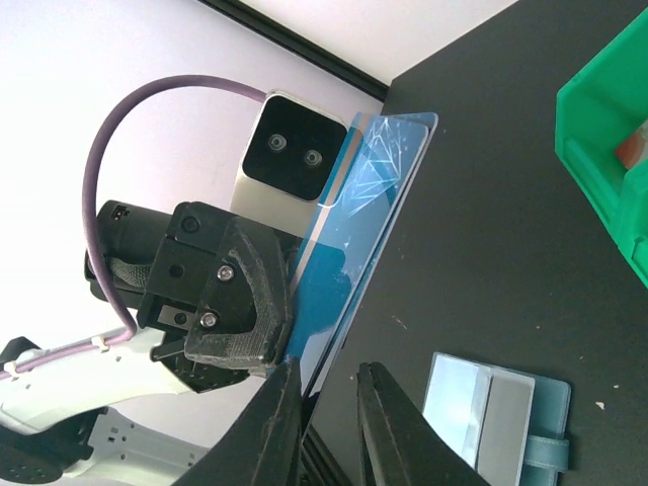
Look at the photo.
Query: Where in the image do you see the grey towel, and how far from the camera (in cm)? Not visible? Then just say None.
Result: None
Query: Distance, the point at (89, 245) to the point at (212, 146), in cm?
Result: Measured in 3D, the distance from the point at (89, 245) to the point at (212, 146) is 63 centimetres.
